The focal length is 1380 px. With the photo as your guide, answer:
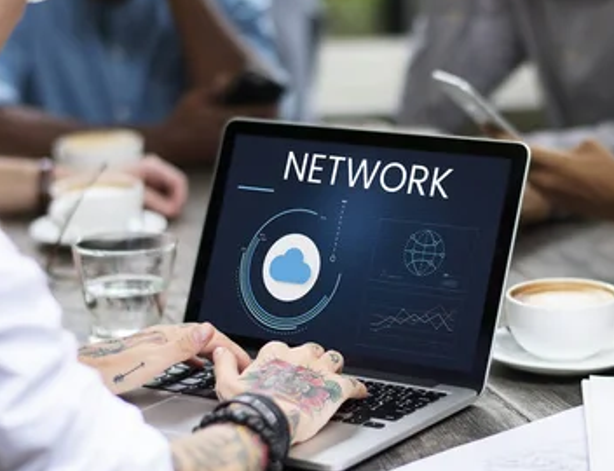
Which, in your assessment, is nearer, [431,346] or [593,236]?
[431,346]

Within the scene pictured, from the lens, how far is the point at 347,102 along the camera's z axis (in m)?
4.77

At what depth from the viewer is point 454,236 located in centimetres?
126

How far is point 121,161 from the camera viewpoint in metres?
2.19

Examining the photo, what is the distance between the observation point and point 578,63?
118 inches

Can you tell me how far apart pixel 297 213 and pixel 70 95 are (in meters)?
1.74

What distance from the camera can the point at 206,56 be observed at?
285cm

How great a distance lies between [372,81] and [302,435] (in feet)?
12.5

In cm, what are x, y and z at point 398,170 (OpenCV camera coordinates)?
(9, -6, 129)

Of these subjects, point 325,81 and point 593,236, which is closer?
point 593,236

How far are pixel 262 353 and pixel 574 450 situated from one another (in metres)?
0.29

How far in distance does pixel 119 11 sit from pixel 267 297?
175 cm

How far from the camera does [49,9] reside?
2.93 meters

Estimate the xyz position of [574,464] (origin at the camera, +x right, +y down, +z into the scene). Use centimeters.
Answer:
(21, 18, 108)

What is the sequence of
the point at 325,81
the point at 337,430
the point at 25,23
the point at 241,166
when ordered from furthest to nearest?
the point at 325,81
the point at 25,23
the point at 241,166
the point at 337,430

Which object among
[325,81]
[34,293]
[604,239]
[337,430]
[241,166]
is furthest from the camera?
[325,81]

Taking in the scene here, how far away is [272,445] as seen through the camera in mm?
1061

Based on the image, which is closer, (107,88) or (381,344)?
(381,344)

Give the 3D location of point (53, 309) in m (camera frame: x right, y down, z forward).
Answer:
(-0.17, 0.05, 0.92)

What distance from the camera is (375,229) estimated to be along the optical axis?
1.29 metres

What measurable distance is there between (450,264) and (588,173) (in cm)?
66

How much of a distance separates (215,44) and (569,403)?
5.76ft

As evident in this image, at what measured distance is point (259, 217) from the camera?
1352 millimetres
